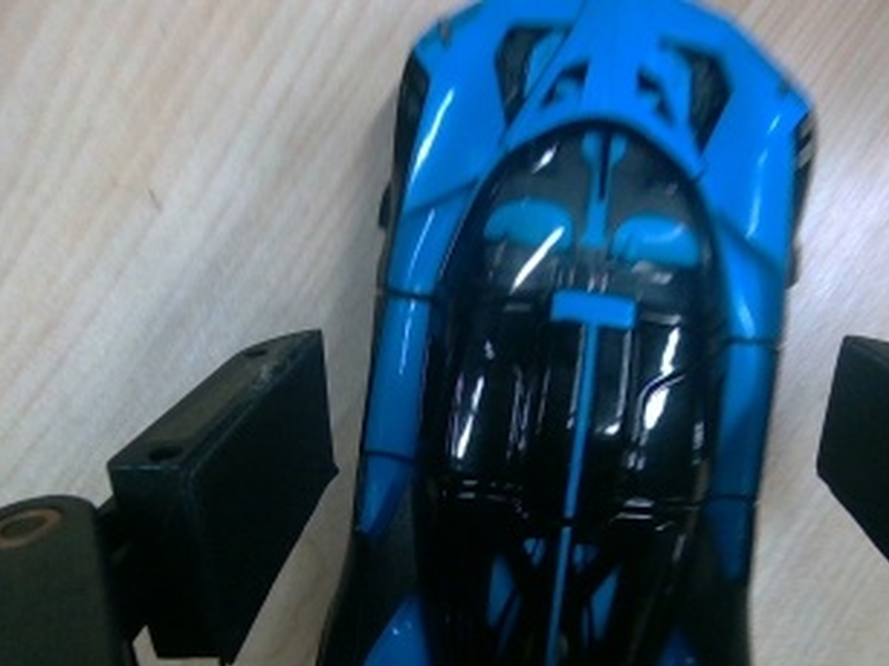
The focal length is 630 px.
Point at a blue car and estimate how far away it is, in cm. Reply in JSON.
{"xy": [592, 201], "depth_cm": 9.7}
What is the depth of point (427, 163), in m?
0.10
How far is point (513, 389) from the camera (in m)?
0.08
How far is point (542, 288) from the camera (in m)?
0.10
